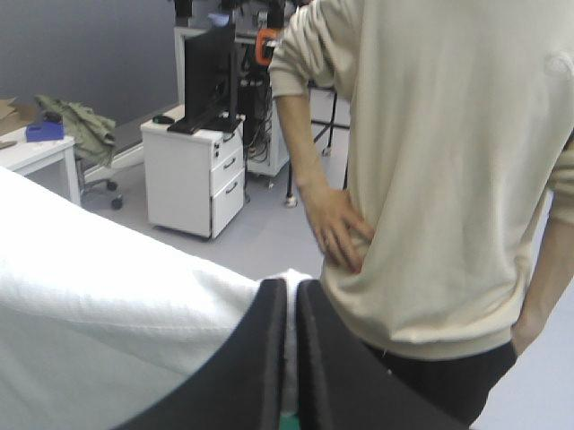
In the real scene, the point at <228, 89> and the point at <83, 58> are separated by 1169 mm, point to point.
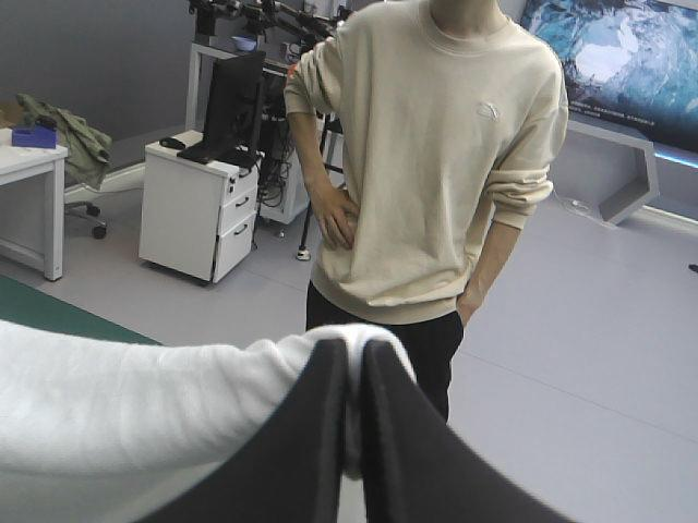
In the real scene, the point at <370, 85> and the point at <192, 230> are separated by 1614 mm, point to point.
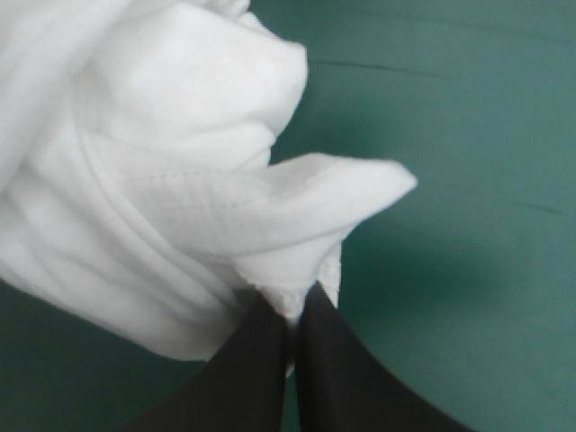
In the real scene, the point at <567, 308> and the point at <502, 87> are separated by 63 mm, point to point.
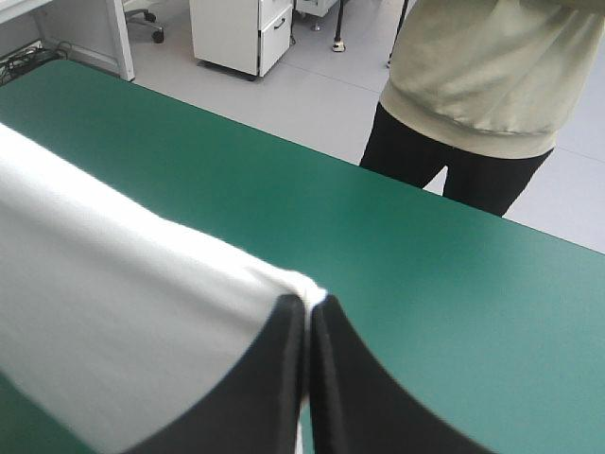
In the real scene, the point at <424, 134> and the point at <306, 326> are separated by 886 mm, point to point.
